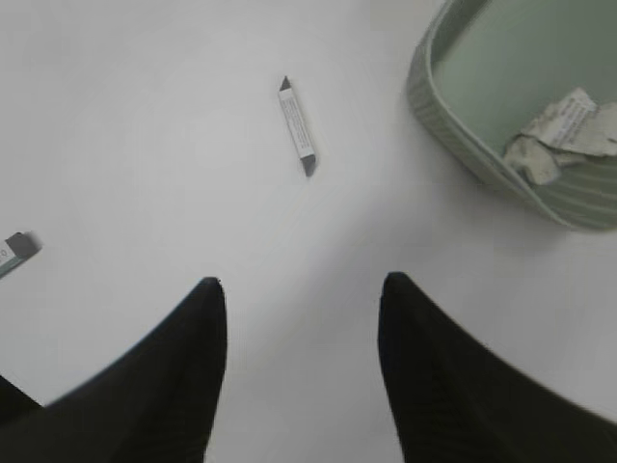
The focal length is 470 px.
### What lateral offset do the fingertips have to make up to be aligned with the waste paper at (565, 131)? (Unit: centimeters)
16.4 to the right

